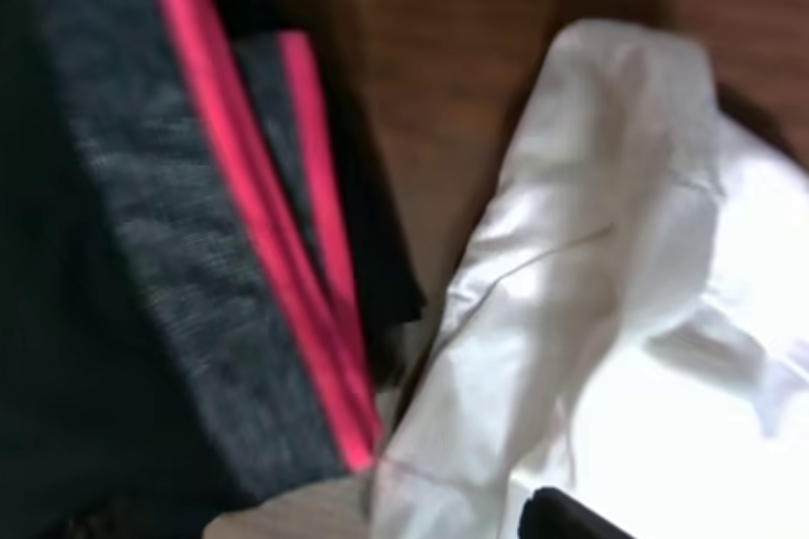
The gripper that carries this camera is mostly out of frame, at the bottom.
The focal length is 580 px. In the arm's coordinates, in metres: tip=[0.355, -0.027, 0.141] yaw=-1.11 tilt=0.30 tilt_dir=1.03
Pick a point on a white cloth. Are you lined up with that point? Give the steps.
White cloth: pixel (658, 378)
Going straight down, the gripper lands at: (384, 334)
Gap right in the picture: about 0.086 m
Gap up in the picture: about 0.000 m
Picture right, in the arm's axes = (cos(yaw), sin(yaw)) = (cos(-1.11), sin(-1.11)) = (0.445, -0.896)
Picture up, in the arm's axes = (-sin(yaw), cos(yaw)) = (0.896, 0.445)
Move = gap right * picture right + gap up * picture up = 0.086 * (0.445, -0.896) + 0.000 * (0.896, 0.445) = (0.038, -0.077) m
New position = tip + move = (0.355, -0.027) + (0.038, -0.077) = (0.393, -0.104) m
Distance to move = sqrt(0.038^2 + (-0.077)^2) = 0.086 m
Lined up (within 0.02 m)? 0.086 >= 0.02, so no
